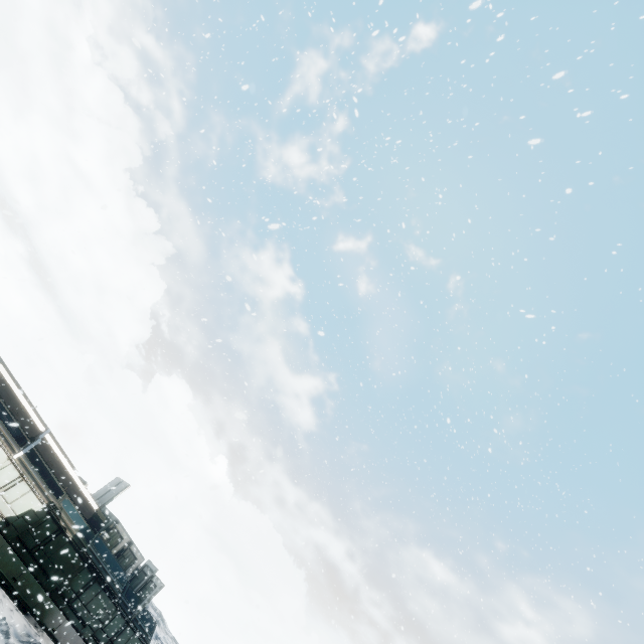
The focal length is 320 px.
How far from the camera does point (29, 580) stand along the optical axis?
1648cm

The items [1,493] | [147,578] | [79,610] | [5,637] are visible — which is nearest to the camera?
[5,637]

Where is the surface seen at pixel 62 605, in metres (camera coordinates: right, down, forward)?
(-13.86, 15.15, 17.22)

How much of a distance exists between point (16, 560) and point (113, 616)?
6439mm

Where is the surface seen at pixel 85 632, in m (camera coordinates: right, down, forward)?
(-13.01, 17.04, 17.67)

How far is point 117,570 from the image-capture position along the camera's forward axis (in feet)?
62.9

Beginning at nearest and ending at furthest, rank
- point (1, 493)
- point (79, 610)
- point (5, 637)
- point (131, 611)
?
point (5, 637)
point (1, 493)
point (79, 610)
point (131, 611)

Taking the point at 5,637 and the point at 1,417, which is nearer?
the point at 5,637

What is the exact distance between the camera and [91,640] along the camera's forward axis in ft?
58.4

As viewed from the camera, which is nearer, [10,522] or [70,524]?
[10,522]

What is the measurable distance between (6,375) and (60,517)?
29.2 ft

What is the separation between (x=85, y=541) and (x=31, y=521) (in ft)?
10.9

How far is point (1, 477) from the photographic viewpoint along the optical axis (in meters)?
16.3

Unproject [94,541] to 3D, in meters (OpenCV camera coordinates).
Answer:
(-13.11, 12.64, 18.52)

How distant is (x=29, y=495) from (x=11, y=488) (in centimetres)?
91

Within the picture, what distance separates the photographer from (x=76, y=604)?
1761cm

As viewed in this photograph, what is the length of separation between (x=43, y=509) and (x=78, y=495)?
3276 mm

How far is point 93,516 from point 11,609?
17.8ft

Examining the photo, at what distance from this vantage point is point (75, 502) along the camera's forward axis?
19875 millimetres

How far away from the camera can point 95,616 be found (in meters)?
18.1

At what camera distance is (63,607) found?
17.2 metres

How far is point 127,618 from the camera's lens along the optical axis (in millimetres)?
19078

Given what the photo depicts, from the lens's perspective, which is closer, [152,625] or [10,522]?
[10,522]
